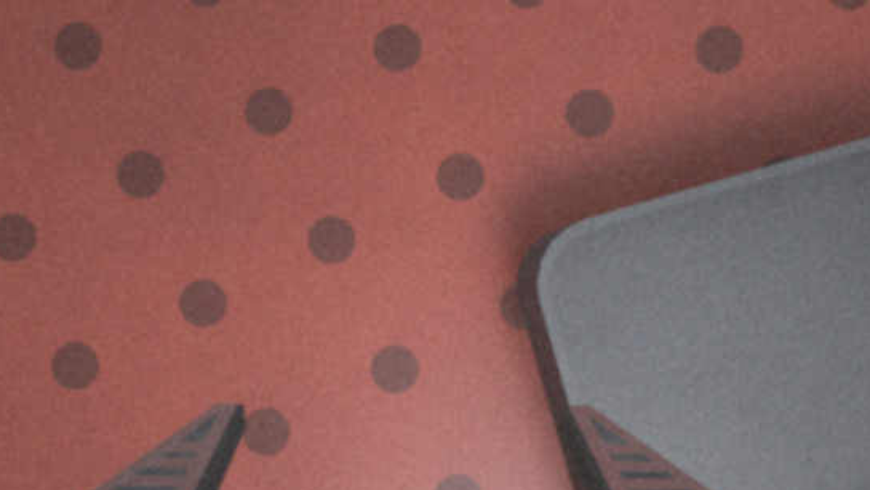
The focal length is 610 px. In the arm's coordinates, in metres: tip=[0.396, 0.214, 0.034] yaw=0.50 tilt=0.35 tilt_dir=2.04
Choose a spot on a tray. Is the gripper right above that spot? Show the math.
Tray: at (744, 346)
Going straight down, the gripper lands at: (398, 354)
Error right in the picture ≈ 0.135 m
Error up in the picture ≈ 0.004 m
Picture right, in the arm's axes = (cos(yaw), sin(yaw)) = (cos(0.50), sin(0.50)) = (0.878, 0.479)
Picture up, in the arm's axes = (-sin(yaw), cos(yaw)) = (-0.479, 0.878)
Move = error right * picture right + error up * picture up = 0.135 * (0.878, 0.479) + 0.004 * (-0.479, 0.878) = (0.117, 0.068) m
New position = tip + move = (0.396, 0.214) + (0.117, 0.068) = (0.513, 0.282) m
Length of the move = sqrt(0.117^2 + 0.068^2) = 0.135 m
Lined up (within 0.02 m)? 0.135 >= 0.02, so no
